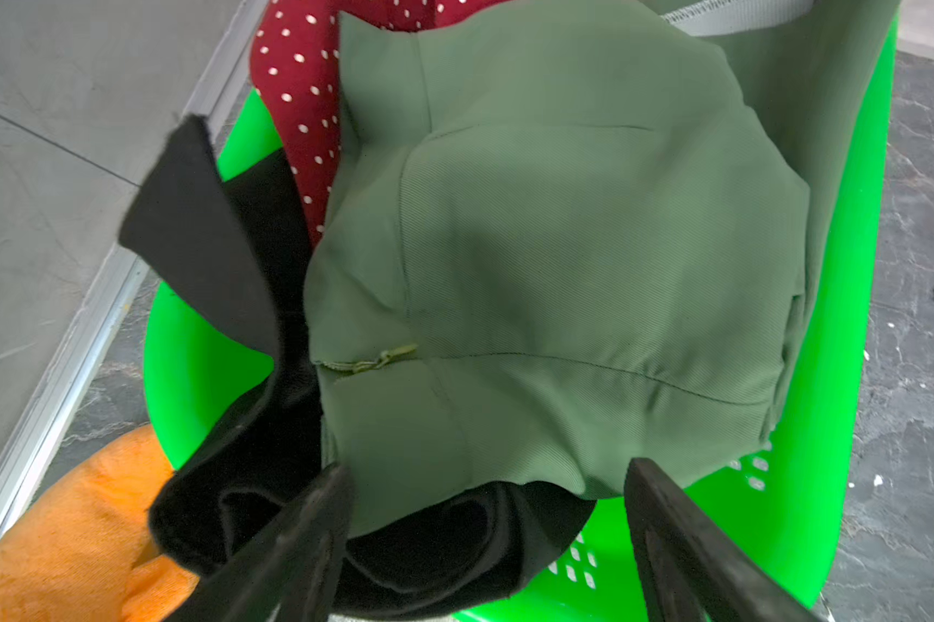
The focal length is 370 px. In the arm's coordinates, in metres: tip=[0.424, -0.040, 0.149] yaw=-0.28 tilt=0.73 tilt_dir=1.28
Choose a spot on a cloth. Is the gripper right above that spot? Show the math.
Cloth: pixel (75, 564)
Spot straight below the gripper: (489, 467)
Offset right in the image ≈ -0.190 m
Offset up in the image ≈ -0.049 m
Image right, in the arm's axes = (cos(yaw), sin(yaw)) = (cos(-0.28), sin(-0.28)) = (0.961, -0.276)
Image up, in the arm's axes = (-sin(yaw), cos(yaw)) = (0.276, 0.961)
Move = offset right × image right + offset up × image up = -0.190 × (0.961, -0.276) + (-0.049) × (0.276, 0.961) = (-0.196, 0.005) m
Target = tip + move = (0.424, -0.040) + (-0.196, 0.005) = (0.228, -0.035) m
Distance to move = √((-0.196)² + 0.005²) = 0.196 m
Lined up (within 0.02 m)? 0.196 ≥ 0.02, so no
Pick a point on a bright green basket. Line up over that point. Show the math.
Bright green basket: pixel (771, 498)
Spot straight below the gripper: (489, 467)
Offset right in the image ≈ 0.103 m
Offset up in the image ≈ -0.013 m
Image right, in the arm's axes = (cos(yaw), sin(yaw)) = (cos(-0.28), sin(-0.28)) = (0.961, -0.276)
Image up, in the arm's axes = (-sin(yaw), cos(yaw)) = (0.276, 0.961)
Move = offset right × image right + offset up × image up = 0.103 × (0.961, -0.276) + (-0.013) × (0.276, 0.961) = (0.095, -0.041) m
Target = tip + move = (0.424, -0.040) + (0.095, -0.041) = (0.519, -0.081) m
Distance to move = √(0.095² + (-0.041)²) = 0.103 m
Already lined up (within 0.02 m)? 0.103 ≥ 0.02, so no
